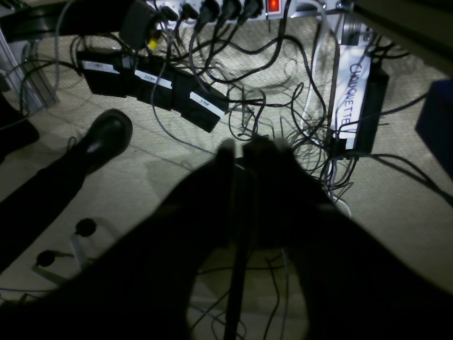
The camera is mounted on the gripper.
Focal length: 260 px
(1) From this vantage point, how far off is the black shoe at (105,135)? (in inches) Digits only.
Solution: 29.5
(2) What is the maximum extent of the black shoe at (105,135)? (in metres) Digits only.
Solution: 0.163
